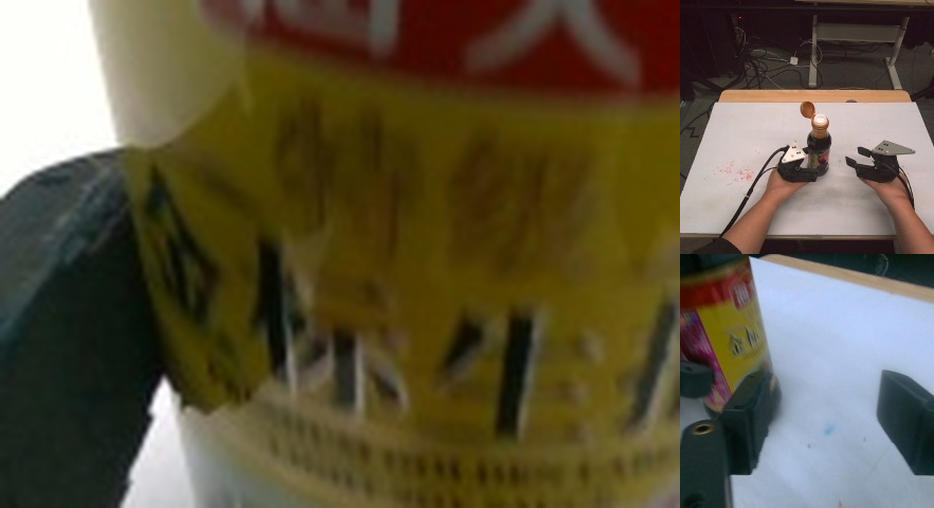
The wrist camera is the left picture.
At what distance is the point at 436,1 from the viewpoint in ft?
0.14

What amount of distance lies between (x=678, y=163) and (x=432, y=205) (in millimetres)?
12

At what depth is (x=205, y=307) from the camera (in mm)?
66

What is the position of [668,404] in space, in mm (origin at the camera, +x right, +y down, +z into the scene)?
(20, 9, 60)

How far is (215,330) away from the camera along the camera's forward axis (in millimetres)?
67

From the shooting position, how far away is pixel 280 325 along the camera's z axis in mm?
62

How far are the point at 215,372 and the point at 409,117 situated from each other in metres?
0.03

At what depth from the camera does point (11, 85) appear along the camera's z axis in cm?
25.4

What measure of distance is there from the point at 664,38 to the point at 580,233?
0.01 m

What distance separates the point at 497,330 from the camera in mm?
55

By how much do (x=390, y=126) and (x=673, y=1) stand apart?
1.4cm

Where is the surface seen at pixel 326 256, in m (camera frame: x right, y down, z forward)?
(-0.001, 0.000, 0.056)

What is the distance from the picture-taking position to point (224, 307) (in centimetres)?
6.4

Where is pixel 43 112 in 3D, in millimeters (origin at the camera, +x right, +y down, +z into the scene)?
(-68, -33, 245)

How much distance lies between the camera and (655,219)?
0.05 m

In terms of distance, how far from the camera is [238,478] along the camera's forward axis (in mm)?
77
